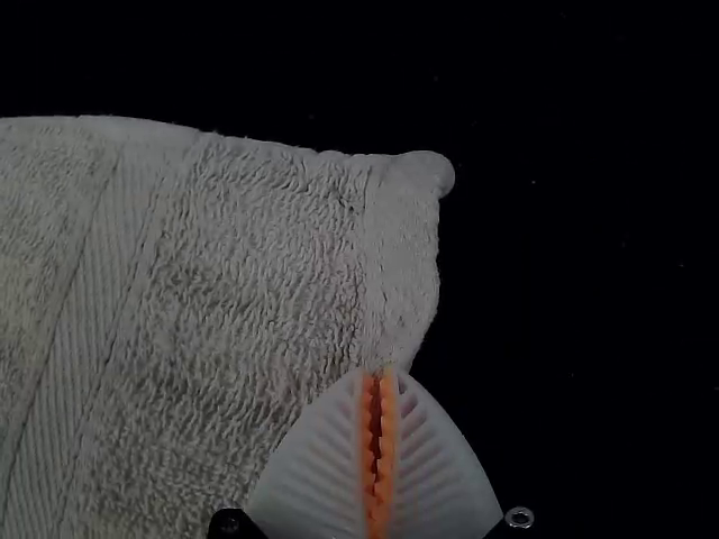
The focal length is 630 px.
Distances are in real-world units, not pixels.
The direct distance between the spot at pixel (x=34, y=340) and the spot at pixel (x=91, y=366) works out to 19 millimeters.
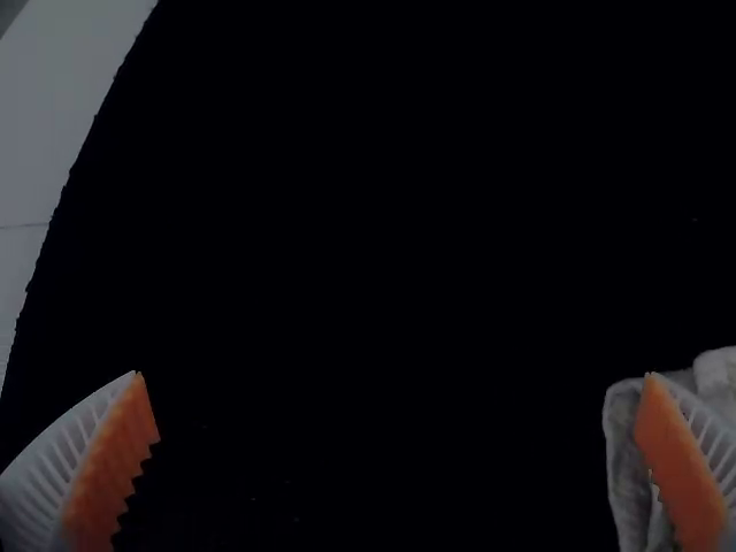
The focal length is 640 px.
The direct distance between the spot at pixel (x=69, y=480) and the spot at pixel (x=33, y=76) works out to 422 millimeters.
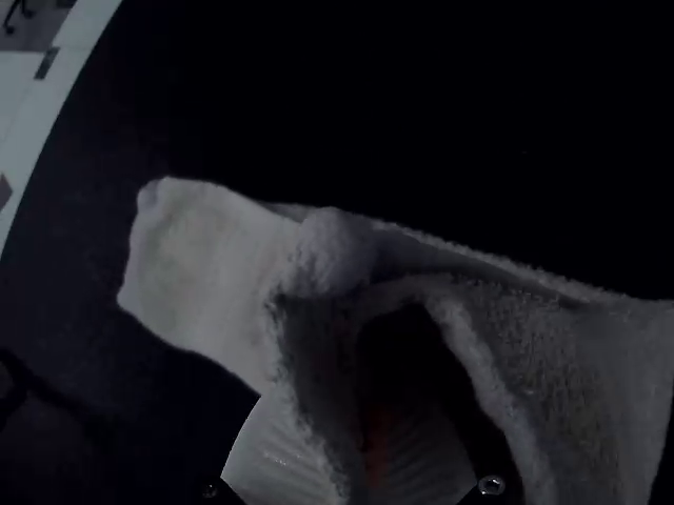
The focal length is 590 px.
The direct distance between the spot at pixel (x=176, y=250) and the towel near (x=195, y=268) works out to 20 millimeters.
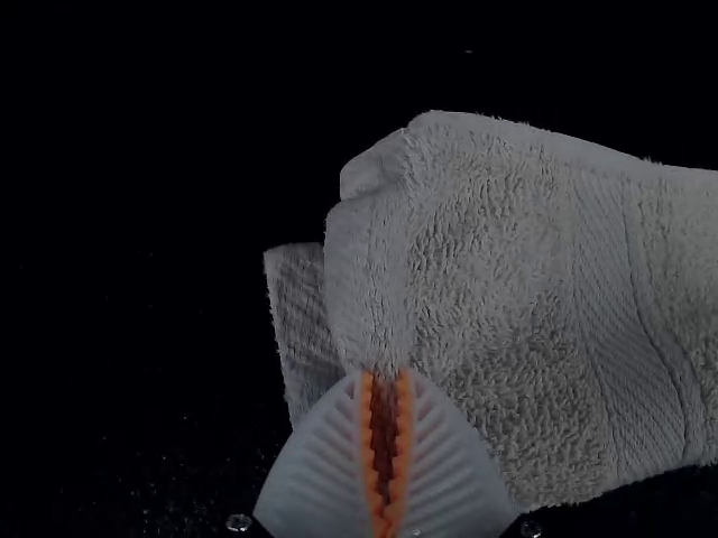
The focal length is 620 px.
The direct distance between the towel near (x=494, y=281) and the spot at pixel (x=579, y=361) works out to 31 millimeters.
